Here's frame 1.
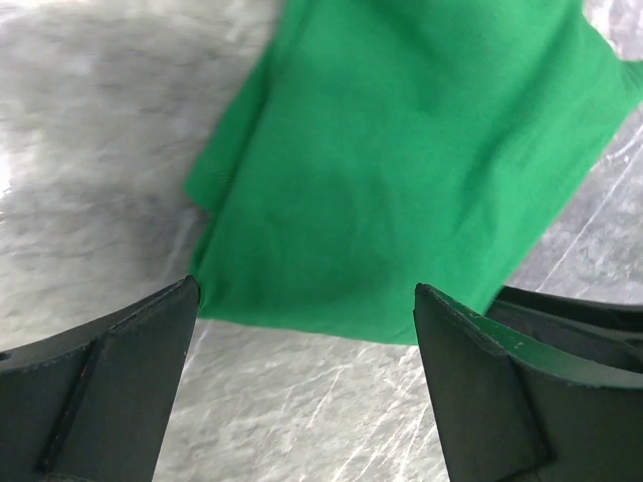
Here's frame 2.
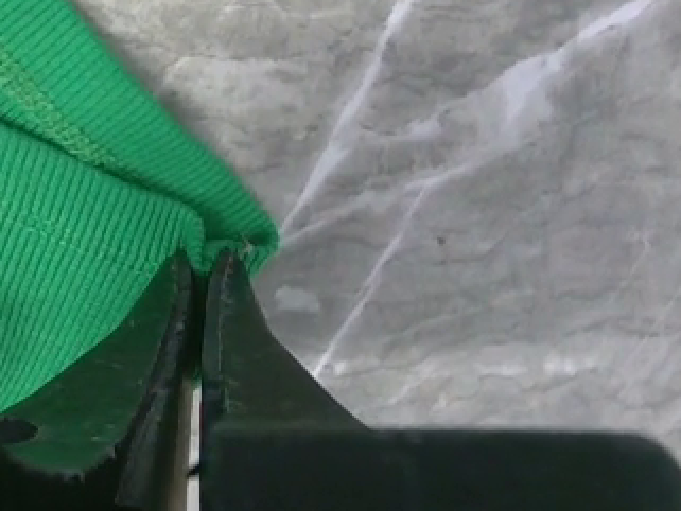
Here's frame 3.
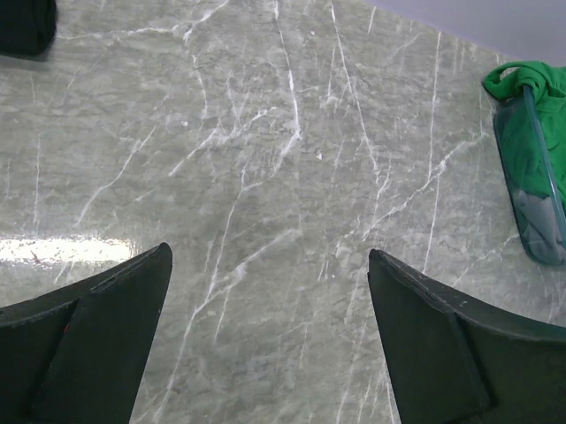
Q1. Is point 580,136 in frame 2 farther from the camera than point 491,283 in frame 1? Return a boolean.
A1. false

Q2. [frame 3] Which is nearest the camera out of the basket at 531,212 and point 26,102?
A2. point 26,102

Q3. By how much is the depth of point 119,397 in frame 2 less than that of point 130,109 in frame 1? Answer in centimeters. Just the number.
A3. 5.7

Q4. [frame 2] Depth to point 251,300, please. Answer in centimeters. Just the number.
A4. 12.0

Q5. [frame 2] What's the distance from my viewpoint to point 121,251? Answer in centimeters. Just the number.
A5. 15.1

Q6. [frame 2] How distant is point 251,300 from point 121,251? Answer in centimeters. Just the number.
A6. 4.2

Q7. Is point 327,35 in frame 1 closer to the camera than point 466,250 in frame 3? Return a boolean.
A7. true

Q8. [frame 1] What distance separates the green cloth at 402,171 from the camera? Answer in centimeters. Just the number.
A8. 17.5

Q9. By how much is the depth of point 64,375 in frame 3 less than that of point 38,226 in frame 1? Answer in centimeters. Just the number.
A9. 6.3

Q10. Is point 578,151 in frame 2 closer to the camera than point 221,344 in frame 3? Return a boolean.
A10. true

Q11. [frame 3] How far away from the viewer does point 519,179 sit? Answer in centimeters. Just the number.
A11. 60.5

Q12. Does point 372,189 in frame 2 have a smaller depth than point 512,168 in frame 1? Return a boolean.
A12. true

